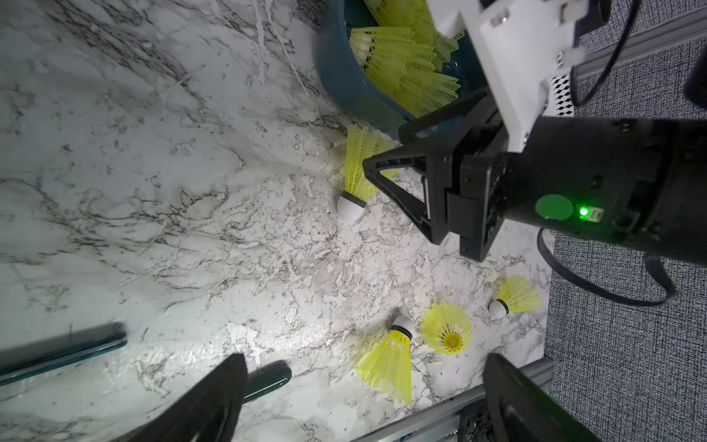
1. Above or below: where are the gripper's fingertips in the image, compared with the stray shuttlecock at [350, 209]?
Below.
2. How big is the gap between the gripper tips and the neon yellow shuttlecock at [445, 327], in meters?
0.275 meters.
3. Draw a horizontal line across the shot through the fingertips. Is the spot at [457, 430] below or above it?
Below.
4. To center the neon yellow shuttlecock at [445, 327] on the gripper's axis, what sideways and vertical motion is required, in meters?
0.115 meters to the right, then 0.177 meters down.
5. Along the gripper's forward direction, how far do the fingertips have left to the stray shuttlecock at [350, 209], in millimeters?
148 millimeters.
